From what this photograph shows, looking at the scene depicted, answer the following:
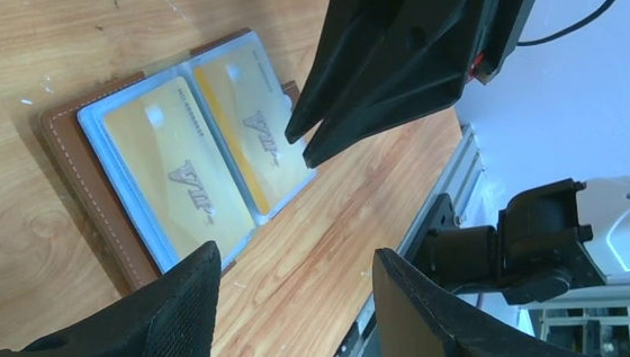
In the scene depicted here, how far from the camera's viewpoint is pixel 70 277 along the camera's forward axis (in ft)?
0.592

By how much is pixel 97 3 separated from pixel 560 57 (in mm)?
601

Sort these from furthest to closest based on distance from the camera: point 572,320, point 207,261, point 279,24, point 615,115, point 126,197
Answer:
point 572,320
point 615,115
point 279,24
point 126,197
point 207,261

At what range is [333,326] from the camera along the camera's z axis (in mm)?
326

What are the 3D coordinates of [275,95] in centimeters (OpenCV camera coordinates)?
(-2.4, -4.9, 28.7)

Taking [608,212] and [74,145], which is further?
[608,212]

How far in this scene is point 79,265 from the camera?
0.605ft

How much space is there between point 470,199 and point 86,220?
0.541m

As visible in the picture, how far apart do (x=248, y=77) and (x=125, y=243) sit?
0.117 m

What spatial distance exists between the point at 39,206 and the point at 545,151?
2.233 ft

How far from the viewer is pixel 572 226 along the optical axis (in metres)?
0.383

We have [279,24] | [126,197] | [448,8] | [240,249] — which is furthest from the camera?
[279,24]

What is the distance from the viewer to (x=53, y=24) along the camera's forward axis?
194 millimetres

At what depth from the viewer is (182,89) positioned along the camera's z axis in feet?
0.751

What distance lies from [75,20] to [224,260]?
0.125m

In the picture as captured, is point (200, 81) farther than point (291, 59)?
No

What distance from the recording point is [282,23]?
1.114 ft

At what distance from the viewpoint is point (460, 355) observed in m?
0.070

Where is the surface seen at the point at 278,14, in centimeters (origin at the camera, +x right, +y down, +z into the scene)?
(-2.6, -11.3, 33.8)

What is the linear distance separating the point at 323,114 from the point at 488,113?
546 mm

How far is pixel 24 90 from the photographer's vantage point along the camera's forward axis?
7.05 inches

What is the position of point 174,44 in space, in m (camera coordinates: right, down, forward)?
(-0.072, -0.069, 0.249)
